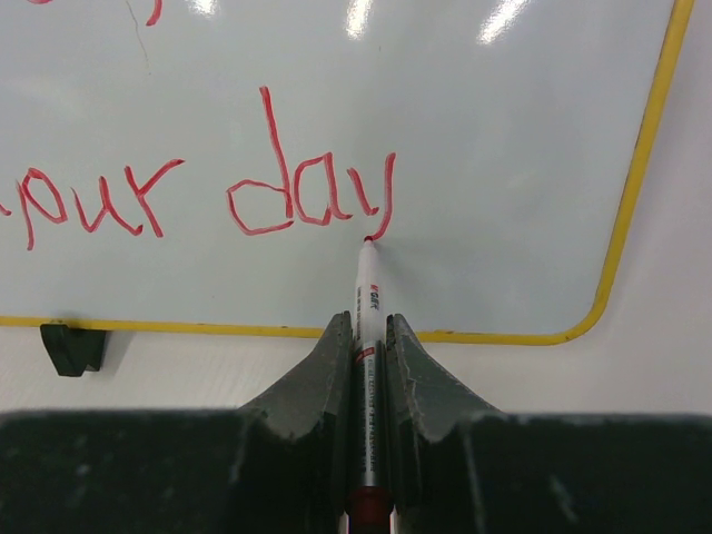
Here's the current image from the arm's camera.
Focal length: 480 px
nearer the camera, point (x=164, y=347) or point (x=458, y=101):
point (x=458, y=101)
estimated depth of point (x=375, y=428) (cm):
9.4
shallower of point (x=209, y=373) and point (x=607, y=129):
point (x=607, y=129)
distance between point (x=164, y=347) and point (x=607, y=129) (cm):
24.6
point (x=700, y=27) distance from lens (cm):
33.1
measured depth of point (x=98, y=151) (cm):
20.3
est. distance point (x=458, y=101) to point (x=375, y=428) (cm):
12.8
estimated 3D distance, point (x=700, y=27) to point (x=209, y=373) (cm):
40.4
